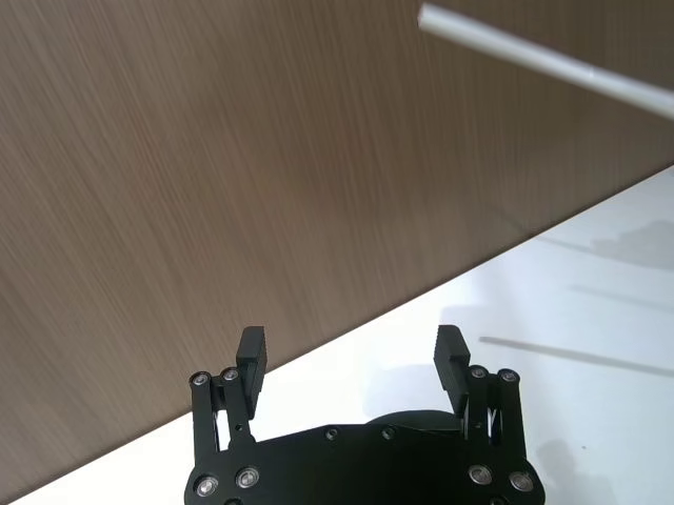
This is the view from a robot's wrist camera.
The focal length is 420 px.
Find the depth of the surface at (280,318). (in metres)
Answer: Approximately 0.41 m.
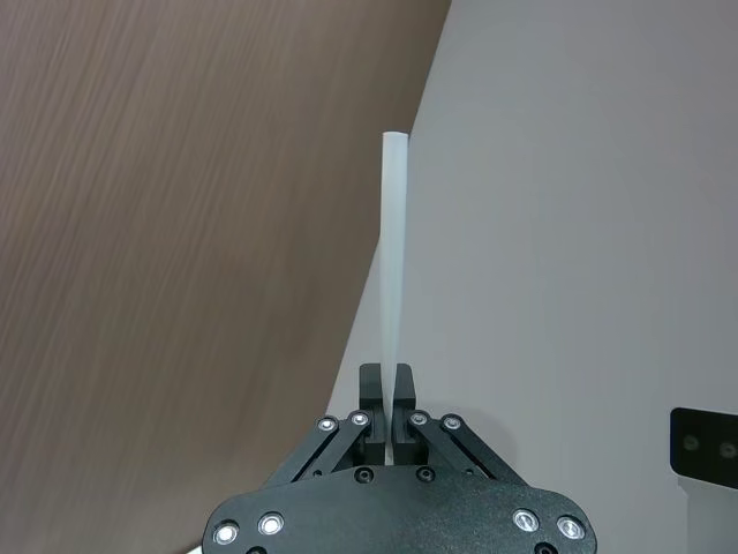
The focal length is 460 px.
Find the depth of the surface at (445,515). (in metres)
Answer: Approximately 0.12 m.
